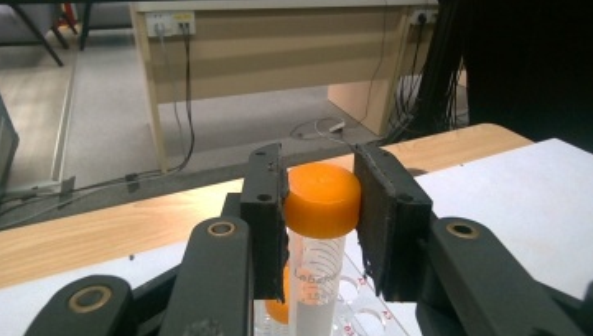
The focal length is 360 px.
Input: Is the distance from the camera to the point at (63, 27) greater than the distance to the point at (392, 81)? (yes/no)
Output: Yes.
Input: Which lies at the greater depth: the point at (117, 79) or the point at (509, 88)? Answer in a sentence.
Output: Measured from the camera, the farther of the point at (117, 79) and the point at (509, 88) is the point at (117, 79).
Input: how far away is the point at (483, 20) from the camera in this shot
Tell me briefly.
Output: The scene depth at the point at (483, 20) is 1.30 metres.
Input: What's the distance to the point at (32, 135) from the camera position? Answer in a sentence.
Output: Seen from the camera, the point at (32, 135) lies at a depth of 1.81 metres.
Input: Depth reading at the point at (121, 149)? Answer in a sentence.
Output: The range from the camera to the point at (121, 149) is 1.75 metres.
